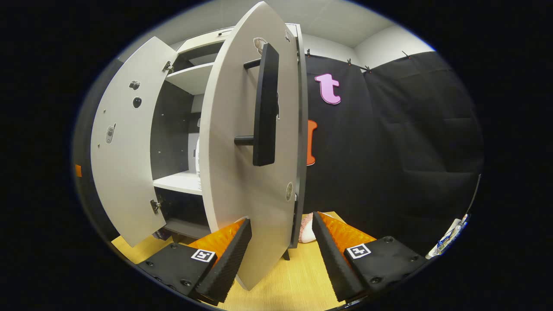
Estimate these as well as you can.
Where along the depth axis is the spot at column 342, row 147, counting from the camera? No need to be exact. The spot at column 342, row 147 sits about 87 centimetres away.
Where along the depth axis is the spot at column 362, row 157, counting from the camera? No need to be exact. The spot at column 362, row 157 sits about 87 centimetres away.
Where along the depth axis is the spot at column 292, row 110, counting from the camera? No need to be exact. The spot at column 292, row 110 sits about 29 centimetres away.
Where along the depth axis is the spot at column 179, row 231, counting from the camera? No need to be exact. The spot at column 179, row 231 sits about 35 centimetres away.
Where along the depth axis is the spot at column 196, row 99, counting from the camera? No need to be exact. The spot at column 196, row 99 sits about 58 centimetres away.
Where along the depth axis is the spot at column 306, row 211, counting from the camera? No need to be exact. The spot at column 306, row 211 sits about 89 centimetres away.
